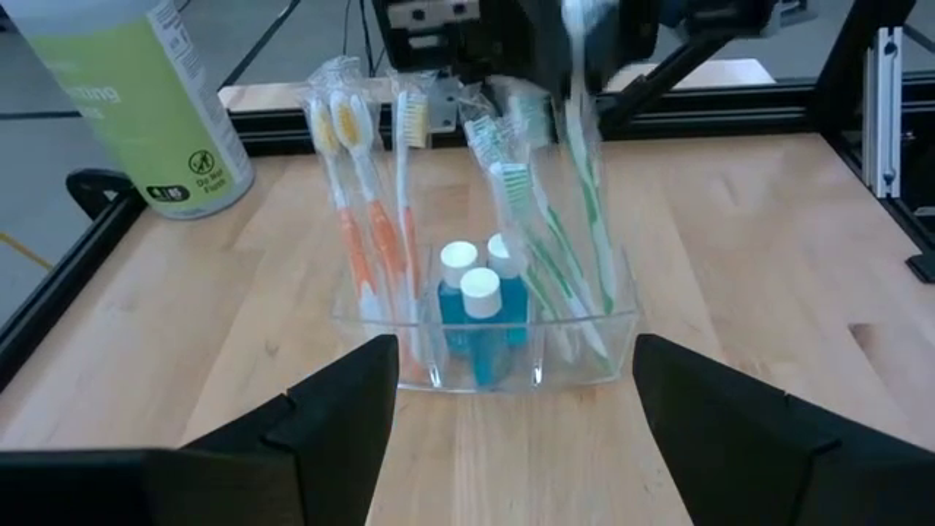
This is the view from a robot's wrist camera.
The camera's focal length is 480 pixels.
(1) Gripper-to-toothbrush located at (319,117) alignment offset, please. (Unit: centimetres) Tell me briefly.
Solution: I'd say 9.7 centimeters left and 4.4 centimeters up.
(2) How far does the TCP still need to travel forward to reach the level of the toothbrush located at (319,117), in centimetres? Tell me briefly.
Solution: It's 18.4 centimeters.
